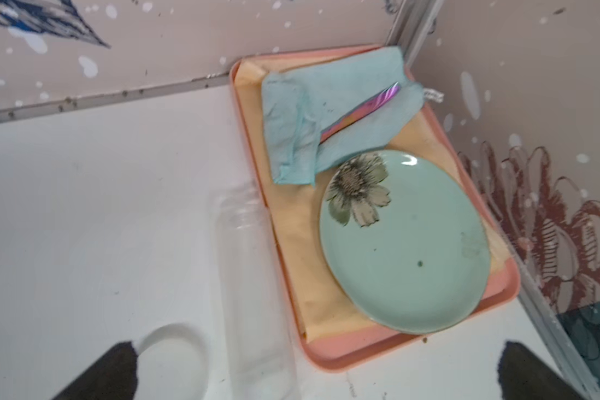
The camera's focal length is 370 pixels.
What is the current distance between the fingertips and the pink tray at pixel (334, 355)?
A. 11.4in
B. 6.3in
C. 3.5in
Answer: A
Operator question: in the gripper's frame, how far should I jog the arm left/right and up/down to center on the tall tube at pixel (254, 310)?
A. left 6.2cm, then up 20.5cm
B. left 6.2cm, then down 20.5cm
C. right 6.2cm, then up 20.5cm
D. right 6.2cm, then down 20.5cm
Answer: B
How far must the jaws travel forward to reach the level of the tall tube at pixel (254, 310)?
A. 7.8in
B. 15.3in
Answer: A
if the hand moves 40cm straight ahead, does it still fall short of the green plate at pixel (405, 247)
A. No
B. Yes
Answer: A
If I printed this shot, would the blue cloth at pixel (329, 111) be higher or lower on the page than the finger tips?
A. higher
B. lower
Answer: A
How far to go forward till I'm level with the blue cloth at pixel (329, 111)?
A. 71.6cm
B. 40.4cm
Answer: B
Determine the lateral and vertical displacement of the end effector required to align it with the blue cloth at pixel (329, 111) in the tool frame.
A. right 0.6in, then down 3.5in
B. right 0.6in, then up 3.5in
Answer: A
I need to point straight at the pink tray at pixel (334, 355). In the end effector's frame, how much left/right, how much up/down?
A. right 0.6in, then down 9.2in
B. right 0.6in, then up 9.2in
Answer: A
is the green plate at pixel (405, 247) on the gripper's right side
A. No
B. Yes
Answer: B
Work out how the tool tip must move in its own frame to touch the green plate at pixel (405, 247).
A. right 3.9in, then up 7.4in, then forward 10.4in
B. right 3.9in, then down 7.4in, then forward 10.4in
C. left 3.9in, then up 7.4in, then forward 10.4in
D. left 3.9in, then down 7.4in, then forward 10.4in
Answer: B
